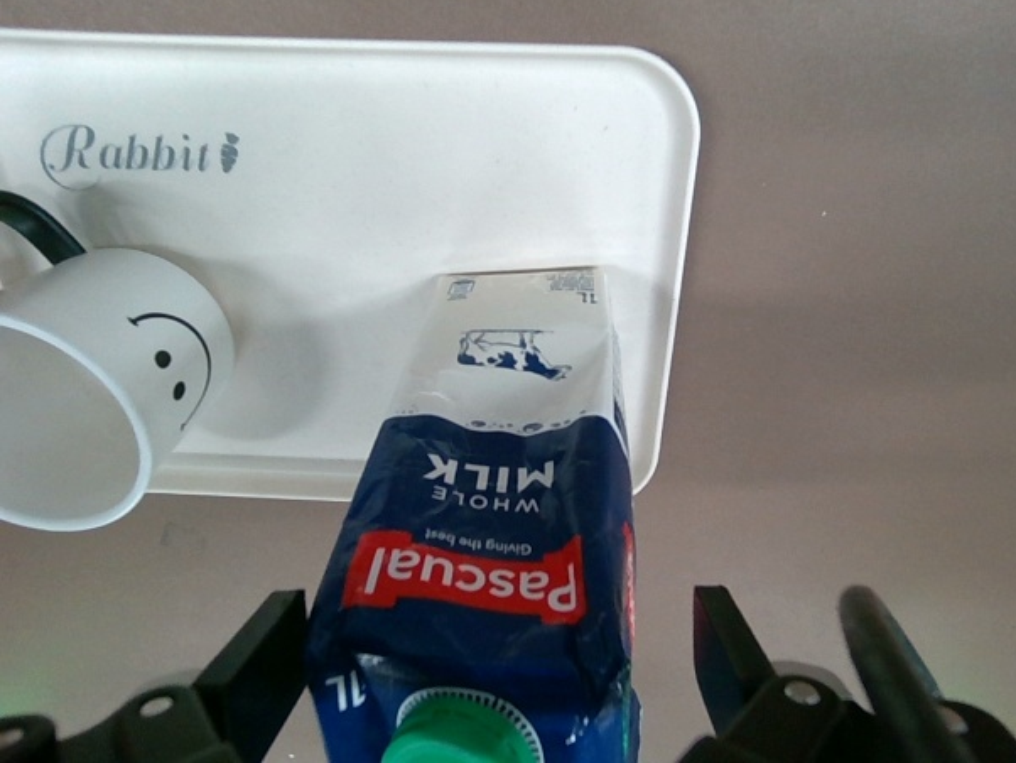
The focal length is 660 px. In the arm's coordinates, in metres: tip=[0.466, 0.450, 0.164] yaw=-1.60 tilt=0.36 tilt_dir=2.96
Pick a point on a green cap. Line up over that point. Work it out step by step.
Green cap: at (448, 728)
Spot straight below the gripper: (537, 332)
Gap right in the image ≈ -0.004 m
Gap up in the image ≈ 0.013 m (measured in the arm's xy plane; from this camera angle, the point appears below the landing spot)
Image right, in the arm's axes = (cos(yaw), sin(yaw)) = (cos(-1.60), sin(-1.60)) = (-0.029, -1.000)
Image up, in the arm's axes = (-sin(yaw), cos(yaw)) = (1.000, -0.029)
Move = gap right · image right + gap up · image up = -0.004 · (-0.029, -1.000) + 0.013 · (1.000, -0.029) = (0.013, 0.004) m
Target = tip + move = (0.466, 0.450) + (0.013, 0.004) = (0.479, 0.454) m
Length of the move = √(0.013² + 0.004²) = 0.014 m
Already lined up (within 0.02 m)? 0.014 < 0.02, so yes
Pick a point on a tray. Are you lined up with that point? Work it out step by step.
Tray: at (321, 176)
Spot straight below the gripper: (537, 332)
Gap right in the image ≈ -0.089 m
Gap up in the image ≈ 0.072 m
Image right, in the arm's axes = (cos(yaw), sin(yaw)) = (cos(-1.60), sin(-1.60)) = (-0.029, -1.000)
Image up, in the arm's axes = (-sin(yaw), cos(yaw)) = (1.000, -0.029)
Move = gap right · image right + gap up · image up = -0.089 · (-0.029, -1.000) + 0.072 · (1.000, -0.029) = (0.075, 0.087) m
Target = tip + move = (0.466, 0.450) + (0.075, 0.087) = (0.541, 0.537) m
Length of the move = √(0.075² + 0.087²) = 0.115 m
Lined up (within 0.02 m)? 0.115 ≥ 0.02, so no
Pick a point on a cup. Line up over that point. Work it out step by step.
Cup: at (118, 353)
Spot straight below the gripper: (537, 332)
Gap right in the image ≈ -0.143 m
Gap up in the image ≈ 0.027 m (measured in the arm's xy plane; from this camera angle, the point appears below the landing spot)
Image right, in the arm's axes = (cos(yaw), sin(yaw)) = (cos(-1.60), sin(-1.60)) = (-0.029, -1.000)
Image up, in the arm's axes = (-sin(yaw), cos(yaw)) = (1.000, -0.029)
Move = gap right · image right + gap up · image up = -0.143 · (-0.029, -1.000) + 0.027 · (1.000, -0.029) = (0.031, 0.142) m
Target = tip + move = (0.466, 0.450) + (0.031, 0.142) = (0.497, 0.592) m
Length of the move = √(0.031² + 0.142²) = 0.145 m
Already lined up (within 0.02 m)? 0.145 ≥ 0.02, so no
